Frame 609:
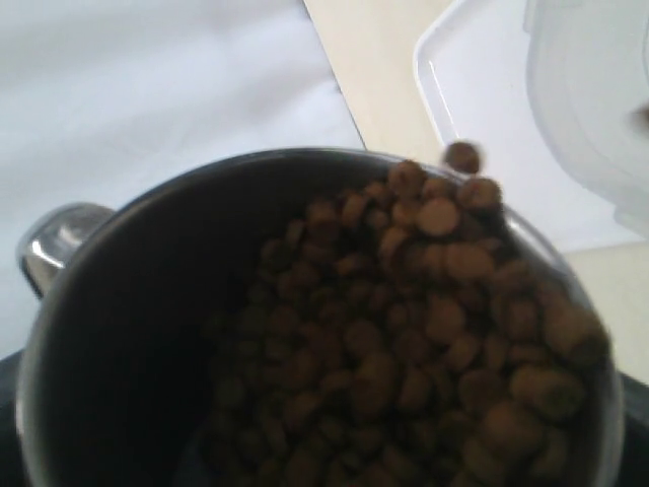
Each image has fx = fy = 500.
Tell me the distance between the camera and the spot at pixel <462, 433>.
2.5 in

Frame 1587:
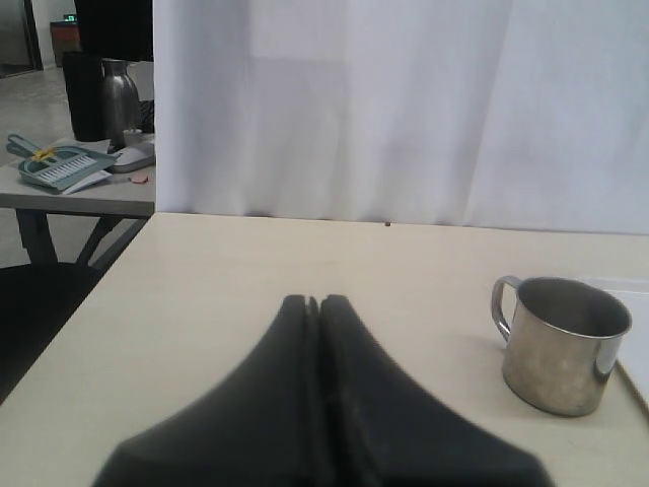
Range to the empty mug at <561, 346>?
14.5 in

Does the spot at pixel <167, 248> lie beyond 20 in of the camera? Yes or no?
yes

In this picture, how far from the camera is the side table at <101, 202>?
31.2 in

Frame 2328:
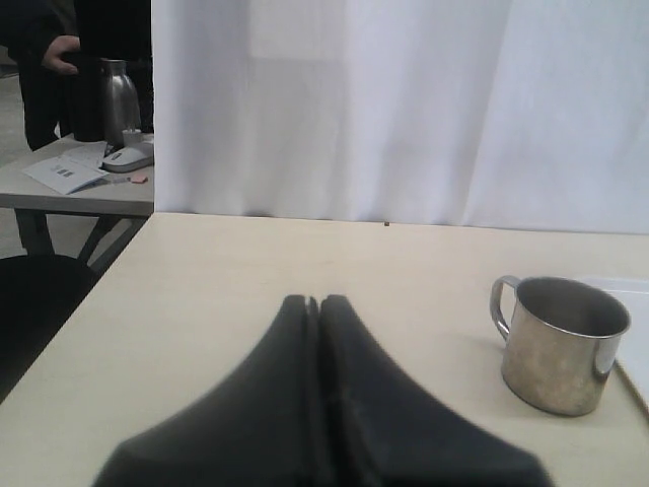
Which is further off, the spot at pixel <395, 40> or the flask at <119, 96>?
the flask at <119, 96>

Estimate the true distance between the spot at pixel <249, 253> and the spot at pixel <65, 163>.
18.4 in

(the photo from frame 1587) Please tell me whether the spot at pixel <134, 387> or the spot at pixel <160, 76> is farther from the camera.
the spot at pixel <160, 76>

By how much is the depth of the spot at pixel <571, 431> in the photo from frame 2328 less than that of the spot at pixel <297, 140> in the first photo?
6.6 in

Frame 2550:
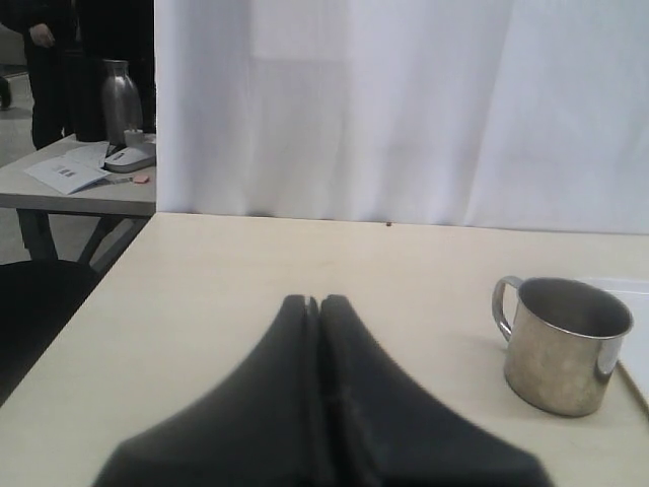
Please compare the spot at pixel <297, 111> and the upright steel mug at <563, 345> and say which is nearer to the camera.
the upright steel mug at <563, 345>

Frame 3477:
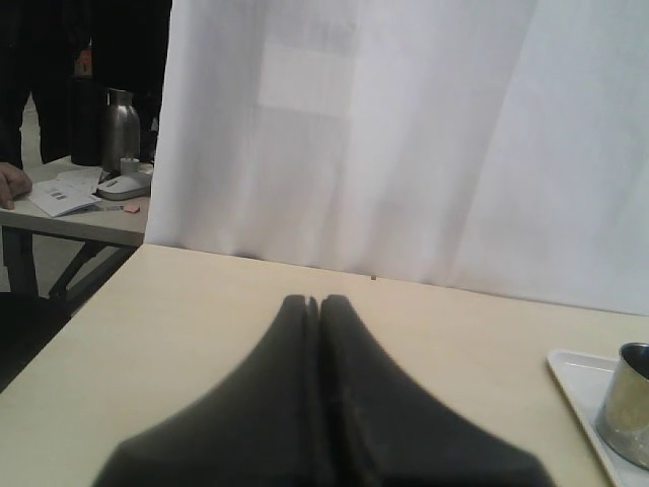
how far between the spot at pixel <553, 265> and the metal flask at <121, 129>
31.1 in

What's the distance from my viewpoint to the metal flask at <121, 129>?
37.9 in

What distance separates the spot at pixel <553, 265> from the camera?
27.7 in

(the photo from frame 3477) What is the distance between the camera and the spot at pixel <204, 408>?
2.7 in

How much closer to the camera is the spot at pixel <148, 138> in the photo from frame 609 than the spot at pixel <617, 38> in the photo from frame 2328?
3.8 in

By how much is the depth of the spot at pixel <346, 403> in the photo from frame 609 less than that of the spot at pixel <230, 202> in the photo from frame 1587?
24.9 in

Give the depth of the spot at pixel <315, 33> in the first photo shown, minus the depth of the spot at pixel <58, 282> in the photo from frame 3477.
-13.4 in

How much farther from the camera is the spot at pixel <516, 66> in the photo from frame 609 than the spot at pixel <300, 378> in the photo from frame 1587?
10.4 in

